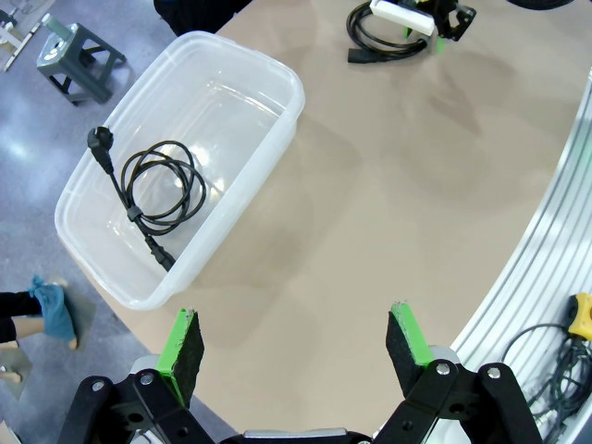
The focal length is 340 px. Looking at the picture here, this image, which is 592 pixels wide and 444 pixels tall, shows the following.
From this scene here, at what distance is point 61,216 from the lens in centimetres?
37.2

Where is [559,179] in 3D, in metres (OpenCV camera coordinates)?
(0.557, -0.102, 0.543)

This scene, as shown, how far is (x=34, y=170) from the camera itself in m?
1.59

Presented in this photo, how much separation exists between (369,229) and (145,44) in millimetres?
1870

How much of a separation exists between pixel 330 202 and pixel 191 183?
0.630ft

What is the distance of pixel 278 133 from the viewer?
1.196 feet

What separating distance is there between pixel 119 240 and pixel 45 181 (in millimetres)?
1649

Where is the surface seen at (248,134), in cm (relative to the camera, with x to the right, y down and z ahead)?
(-6.6, -13.5, 46.8)

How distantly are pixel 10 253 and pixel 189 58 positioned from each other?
1995mm

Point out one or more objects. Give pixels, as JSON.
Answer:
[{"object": "clear plastic bin", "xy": [277, 84]}]

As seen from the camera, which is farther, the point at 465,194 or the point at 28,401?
the point at 28,401

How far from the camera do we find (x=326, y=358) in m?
0.42

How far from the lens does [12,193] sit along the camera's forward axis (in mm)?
1600

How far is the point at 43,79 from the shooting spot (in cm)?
173.0

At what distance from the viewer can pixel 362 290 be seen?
425 millimetres

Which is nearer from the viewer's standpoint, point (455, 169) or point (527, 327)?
point (455, 169)

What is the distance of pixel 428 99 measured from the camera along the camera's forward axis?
1.488 feet

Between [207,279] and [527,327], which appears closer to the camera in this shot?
[207,279]
